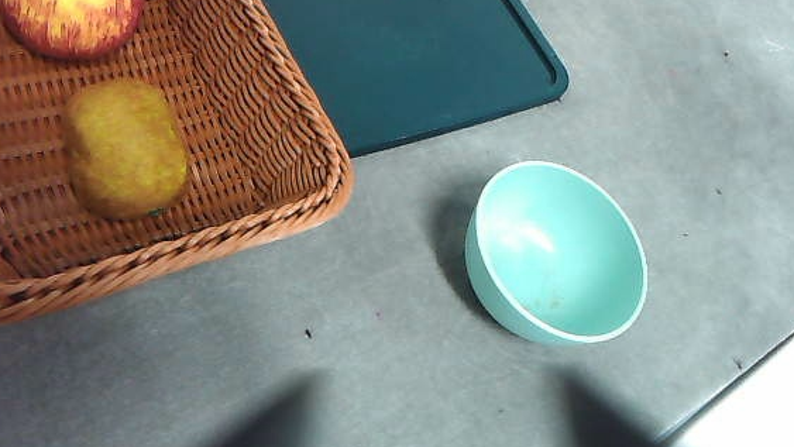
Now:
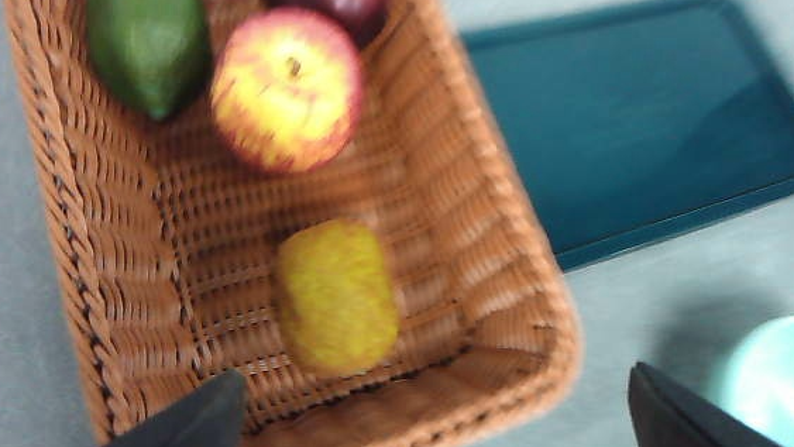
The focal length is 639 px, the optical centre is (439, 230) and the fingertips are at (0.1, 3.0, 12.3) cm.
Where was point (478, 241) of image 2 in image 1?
[262, 110]
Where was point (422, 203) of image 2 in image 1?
[211, 93]
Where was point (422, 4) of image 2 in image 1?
out of view
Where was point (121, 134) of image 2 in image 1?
out of view
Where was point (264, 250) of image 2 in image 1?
[56, 128]
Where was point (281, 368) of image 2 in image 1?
[78, 225]
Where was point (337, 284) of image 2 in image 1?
[124, 122]
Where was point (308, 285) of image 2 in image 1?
[95, 123]
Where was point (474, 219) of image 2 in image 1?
[257, 92]
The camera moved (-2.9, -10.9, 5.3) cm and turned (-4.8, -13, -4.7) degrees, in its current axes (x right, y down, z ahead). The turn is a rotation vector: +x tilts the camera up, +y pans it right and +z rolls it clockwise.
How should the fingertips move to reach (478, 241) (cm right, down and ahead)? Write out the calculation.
Same point in image 1: (262, 110)
Lens distortion: small
Without the rotation = (262, 110) rotated by (4.8, 13, 4.7) degrees = (422, 50)
Shift in y = 50 - 241 = -191 px
Pixels from centre = 50 - 230 = -180 px
Depth = (focal length * move down - pixels from centre * move ahead) / shift = (639 * (-10.9) - (-180) * 5.3) / (-191) = (-6965.1 - (-954)) / (-191) = -6011.1 / (-191) = 31.5 cm
Right of the camera = (x - centre x) * depth / focal length = (478 - 439) * 31.5 / 639 = 1.9 cm
Down from the camera = (y - centre y) * depth / focal length = (241 - 230) * 31.5 / 639 = 0.5 cm
Offset = (right, down, depth) - fingertips = (1.9, 0.5, 31.5) - (0.1, 3.0, 12.3) = (1.8, -2.5, 19.2) cm
Between the fingers? no
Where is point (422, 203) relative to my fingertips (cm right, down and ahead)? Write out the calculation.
Same point in image 1: (211, 93)
Lens distortion: small
Without the rotation = (211, 93) rotated by (4.8, 13, 4.7) degrees = (375, 32)
Shift in y = 32 - 203 = -171 px
Pixels from centre = 32 - 230 = -198 px
Depth = (focal length * move down - pixels from centre * move ahead) / shift = (639 * (-10.9) - (-198) * 5.3) / (-171) = (-6965.1 - (-1049.4)) / (-171) = -5915.7 / (-171) = 34.6 cm
Right of the camera = (x - centre x) * depth / focal length = (422 - 439) * 34.6 / 639 = -0.9 cm
Down from the camera = (y - centre y) * depth / focal length = (203 - 230) * 34.6 / 639 = -1.5 cm
Offset = (right, down, depth) - fingertips = (-0.9, -1.5, 34.6) - (0.1, 3.0, 12.3) = (-1.0, -4.5, 22.3) cm
Between the fingers? no
